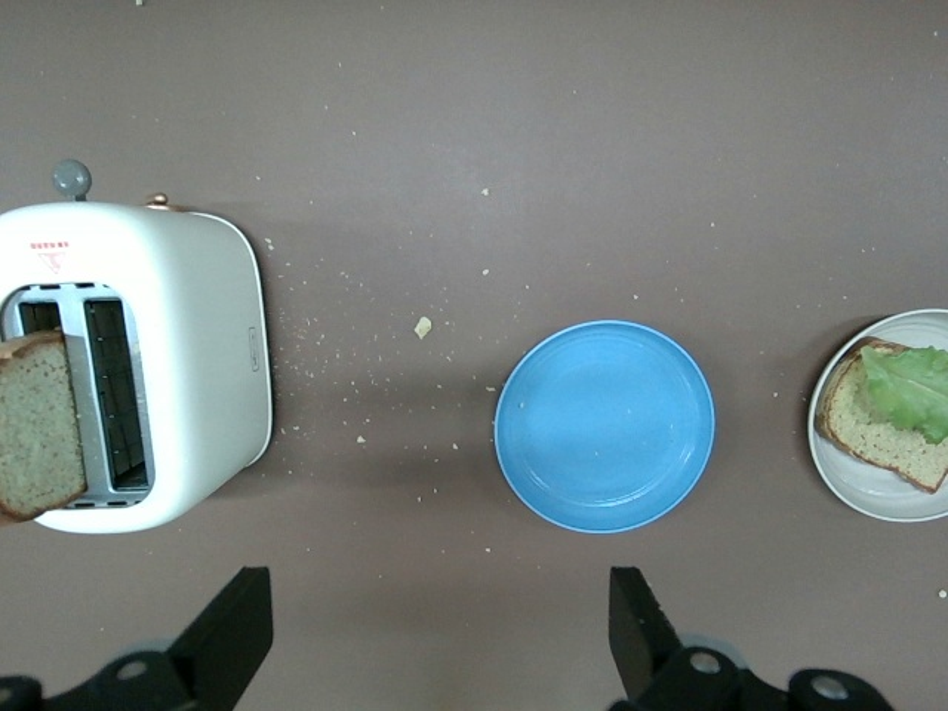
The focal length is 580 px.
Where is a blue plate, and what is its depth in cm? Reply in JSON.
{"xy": [603, 425], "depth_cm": 53.4}
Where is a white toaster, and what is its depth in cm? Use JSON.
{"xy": [153, 295], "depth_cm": 36.2}
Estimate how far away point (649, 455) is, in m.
0.538
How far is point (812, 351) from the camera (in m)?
0.529
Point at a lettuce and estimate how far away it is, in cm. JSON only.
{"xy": [910, 378], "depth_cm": 50.8}
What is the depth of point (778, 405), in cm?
53.8
